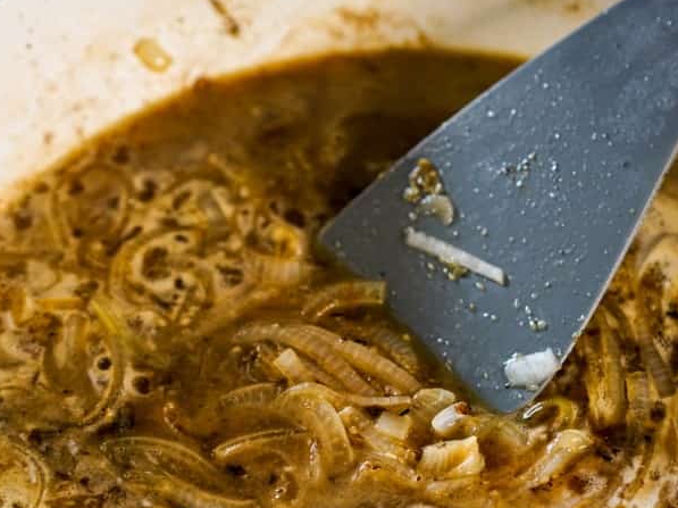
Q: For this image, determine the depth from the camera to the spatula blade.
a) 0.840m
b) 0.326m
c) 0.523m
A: c
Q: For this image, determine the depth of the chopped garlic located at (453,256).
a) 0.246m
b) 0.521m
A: b
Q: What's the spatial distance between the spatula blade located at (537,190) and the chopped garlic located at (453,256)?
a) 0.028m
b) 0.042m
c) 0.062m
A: a
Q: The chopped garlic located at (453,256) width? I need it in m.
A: 0.005m.
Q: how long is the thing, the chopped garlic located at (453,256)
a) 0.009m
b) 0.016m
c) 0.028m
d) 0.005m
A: c
